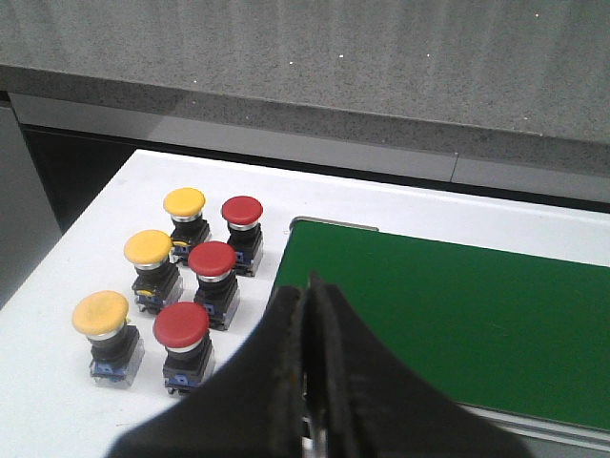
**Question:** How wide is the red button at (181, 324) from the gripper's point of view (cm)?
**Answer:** 3.8 cm wide.

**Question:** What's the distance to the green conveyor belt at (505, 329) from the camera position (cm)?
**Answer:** Its depth is about 34.5 cm.

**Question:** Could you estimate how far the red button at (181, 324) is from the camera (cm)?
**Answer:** 33.5 cm.

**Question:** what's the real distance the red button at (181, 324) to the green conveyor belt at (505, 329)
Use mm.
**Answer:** About 235 mm apart.

